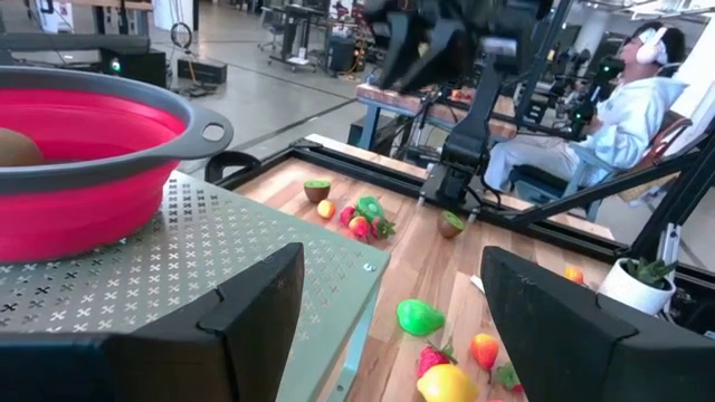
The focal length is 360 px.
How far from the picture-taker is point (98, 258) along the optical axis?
235 mm

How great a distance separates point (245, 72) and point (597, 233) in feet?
17.42

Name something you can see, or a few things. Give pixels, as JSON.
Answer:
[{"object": "seated person", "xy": [626, 106]}]

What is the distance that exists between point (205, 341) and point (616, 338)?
2.57 inches

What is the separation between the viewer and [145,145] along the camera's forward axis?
1.023 feet

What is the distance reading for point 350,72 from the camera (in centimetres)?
581.1

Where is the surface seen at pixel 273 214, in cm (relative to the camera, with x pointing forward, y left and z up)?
(32.3, 7.7, -1.0)

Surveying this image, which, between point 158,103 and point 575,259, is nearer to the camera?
point 158,103

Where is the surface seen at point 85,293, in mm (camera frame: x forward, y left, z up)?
(208, 160, -52)

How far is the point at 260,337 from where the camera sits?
7.3cm

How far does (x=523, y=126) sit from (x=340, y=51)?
14.616ft

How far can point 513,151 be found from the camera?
1.96 meters

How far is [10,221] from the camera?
18.5cm

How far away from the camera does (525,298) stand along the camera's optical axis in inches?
3.27

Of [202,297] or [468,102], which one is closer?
[202,297]

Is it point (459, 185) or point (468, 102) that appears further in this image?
point (468, 102)

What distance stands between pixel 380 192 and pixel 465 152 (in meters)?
0.19

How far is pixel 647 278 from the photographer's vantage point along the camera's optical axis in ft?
1.67
